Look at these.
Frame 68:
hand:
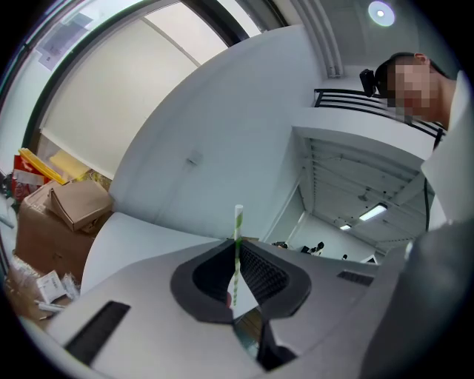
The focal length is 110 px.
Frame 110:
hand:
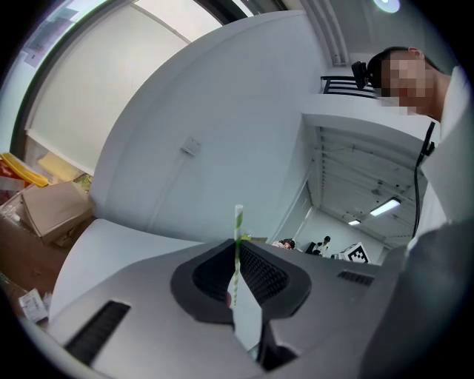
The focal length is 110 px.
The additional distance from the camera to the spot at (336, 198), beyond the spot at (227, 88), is 249.3 centimetres.
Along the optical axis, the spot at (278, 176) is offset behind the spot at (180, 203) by 60.1 centimetres.
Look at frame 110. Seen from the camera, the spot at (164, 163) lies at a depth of 47.7 centimetres.
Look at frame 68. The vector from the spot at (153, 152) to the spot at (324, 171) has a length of 281.5 centimetres.
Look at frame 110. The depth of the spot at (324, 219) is 461.2 centimetres.
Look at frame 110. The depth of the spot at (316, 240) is 456.6 centimetres.
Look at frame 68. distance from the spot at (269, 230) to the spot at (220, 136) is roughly 187.7 centimetres
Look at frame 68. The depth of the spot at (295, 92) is 108.9 centimetres.
